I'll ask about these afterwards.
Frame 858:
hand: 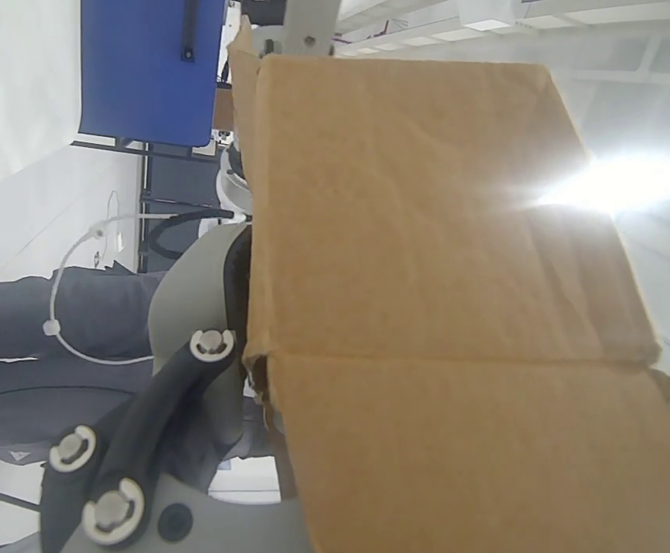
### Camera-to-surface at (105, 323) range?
The camera is 734 mm from the surface at (105, 323).

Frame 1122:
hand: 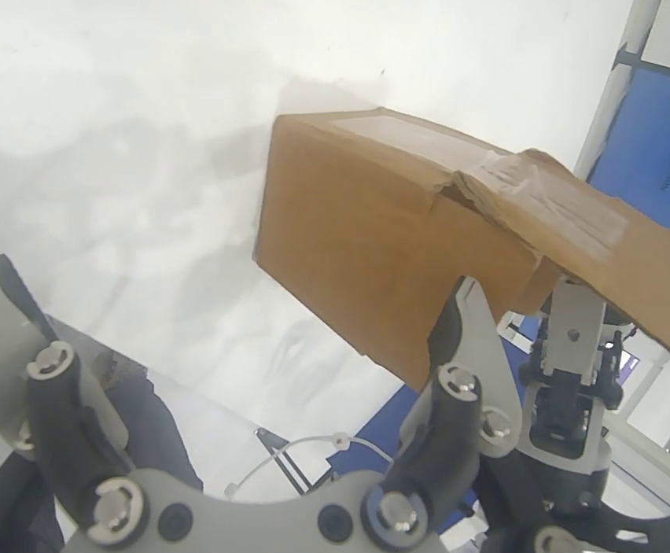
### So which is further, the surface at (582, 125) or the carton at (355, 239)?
The surface at (582, 125), by depth.

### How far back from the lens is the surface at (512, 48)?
Its depth is about 289 mm.

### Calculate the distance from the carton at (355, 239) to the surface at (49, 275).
I'd say 120 mm.

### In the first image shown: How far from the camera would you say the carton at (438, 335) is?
It's about 73 mm away.

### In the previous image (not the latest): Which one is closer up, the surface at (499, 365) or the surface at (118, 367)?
The surface at (499, 365) is the nearer one.

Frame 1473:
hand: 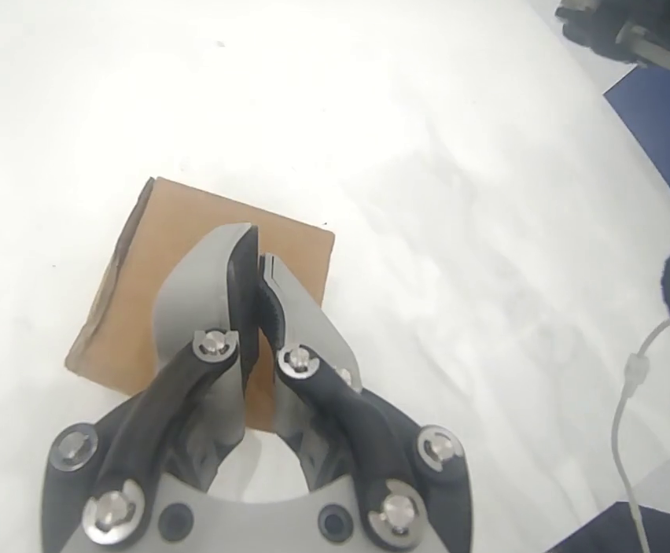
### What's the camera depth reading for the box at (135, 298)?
Maybe 123 mm.

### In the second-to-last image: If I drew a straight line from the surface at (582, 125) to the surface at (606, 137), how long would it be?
I get 3498 mm.

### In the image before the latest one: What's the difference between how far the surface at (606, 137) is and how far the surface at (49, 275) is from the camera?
It's 3237 mm deeper.

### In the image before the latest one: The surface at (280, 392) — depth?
It's 340 mm away.

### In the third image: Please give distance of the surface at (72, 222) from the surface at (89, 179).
Around 32 mm.

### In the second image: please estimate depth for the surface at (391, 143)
Roughly 148 mm.

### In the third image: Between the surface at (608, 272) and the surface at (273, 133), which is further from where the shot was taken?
The surface at (608, 272) is deeper.

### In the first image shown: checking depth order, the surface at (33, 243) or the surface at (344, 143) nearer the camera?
It looks like the surface at (344, 143) is nearer.

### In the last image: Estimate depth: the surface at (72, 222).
195 mm, roughly.

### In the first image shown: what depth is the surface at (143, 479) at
Depth: 60 mm.

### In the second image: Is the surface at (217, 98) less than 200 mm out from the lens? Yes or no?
yes

